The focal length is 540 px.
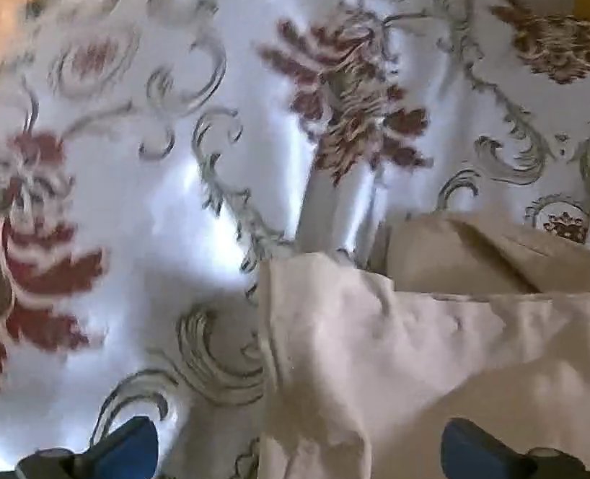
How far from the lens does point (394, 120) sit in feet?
1.319

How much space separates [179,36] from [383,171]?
177 mm

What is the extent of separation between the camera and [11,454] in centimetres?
17.7

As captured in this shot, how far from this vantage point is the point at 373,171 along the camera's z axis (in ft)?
1.154

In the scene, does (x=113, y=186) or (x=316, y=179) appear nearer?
(x=113, y=186)

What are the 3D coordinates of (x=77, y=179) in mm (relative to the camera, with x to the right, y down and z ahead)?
(-126, -37, 292)

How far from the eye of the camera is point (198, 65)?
0.353m

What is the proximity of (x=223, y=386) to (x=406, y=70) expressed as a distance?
1.009 feet

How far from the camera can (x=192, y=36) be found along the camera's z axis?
365 mm

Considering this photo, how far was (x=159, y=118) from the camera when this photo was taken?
1.092 ft

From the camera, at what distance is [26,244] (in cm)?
25.6

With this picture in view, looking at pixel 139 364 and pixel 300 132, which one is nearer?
pixel 139 364

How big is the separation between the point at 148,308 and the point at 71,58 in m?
0.219

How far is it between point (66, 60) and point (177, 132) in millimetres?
117

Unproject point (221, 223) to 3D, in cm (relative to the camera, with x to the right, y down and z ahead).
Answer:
(-4.2, -0.9, 30.4)

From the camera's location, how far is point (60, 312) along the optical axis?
23.3cm

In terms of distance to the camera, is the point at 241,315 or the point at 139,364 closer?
the point at 139,364

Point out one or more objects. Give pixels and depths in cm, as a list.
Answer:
- floral bedspread (21, 258): 25.0 cm
